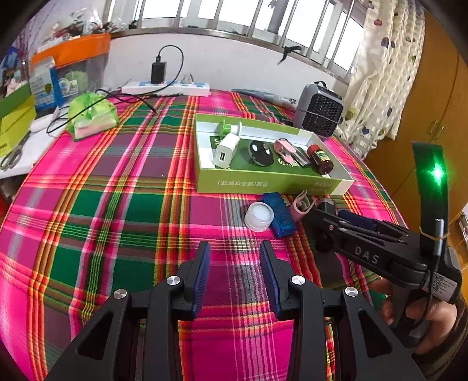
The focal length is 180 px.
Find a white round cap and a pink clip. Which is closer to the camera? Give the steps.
White round cap: at (259, 216), depth ≈ 17.2 cm
Pink clip: at (283, 147), depth ≈ 28.0 cm
Depths: 17.2 < 28.0
Closer: white round cap
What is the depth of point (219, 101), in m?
0.428
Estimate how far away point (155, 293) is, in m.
0.066
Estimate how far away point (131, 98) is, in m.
0.357
